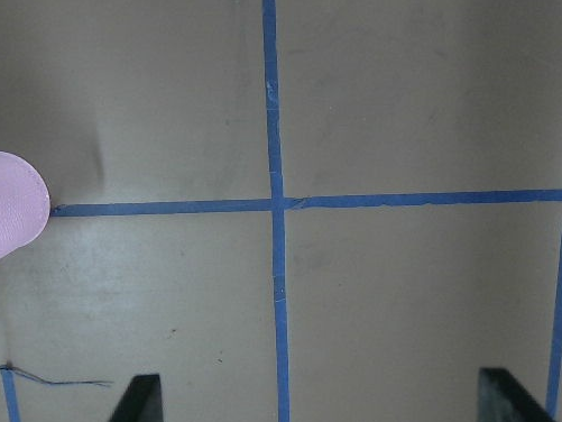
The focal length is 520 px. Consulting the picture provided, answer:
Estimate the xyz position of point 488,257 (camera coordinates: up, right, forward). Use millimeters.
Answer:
(-39, 173, 438)

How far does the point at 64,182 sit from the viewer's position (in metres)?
0.428

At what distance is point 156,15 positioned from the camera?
395mm

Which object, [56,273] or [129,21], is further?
[56,273]

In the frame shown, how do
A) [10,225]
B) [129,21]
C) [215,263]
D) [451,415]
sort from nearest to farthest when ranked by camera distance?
[10,225], [129,21], [215,263], [451,415]

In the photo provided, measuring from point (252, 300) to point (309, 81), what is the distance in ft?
0.621

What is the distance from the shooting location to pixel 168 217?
0.434 metres

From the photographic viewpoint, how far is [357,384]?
1.537 feet

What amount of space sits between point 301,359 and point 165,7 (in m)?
0.313

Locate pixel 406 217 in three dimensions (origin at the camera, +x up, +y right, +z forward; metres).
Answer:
(-0.005, 0.103, 0.431)

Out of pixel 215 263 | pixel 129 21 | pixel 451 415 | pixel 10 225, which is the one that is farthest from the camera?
pixel 451 415

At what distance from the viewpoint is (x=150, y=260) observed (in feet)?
1.455

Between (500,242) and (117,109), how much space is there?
331 millimetres

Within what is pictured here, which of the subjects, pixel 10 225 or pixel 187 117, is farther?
pixel 187 117

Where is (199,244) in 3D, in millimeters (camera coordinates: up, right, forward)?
(-28, -69, 439)

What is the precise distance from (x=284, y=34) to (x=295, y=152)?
9.1 centimetres

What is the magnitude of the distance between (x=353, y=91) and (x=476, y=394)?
0.947 feet

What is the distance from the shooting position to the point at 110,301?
453 mm

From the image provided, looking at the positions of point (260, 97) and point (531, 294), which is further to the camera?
point (531, 294)

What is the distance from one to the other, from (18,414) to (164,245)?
0.713 feet

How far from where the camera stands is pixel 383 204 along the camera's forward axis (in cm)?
42.8

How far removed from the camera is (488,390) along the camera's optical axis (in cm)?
13.9

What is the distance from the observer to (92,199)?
0.431 meters
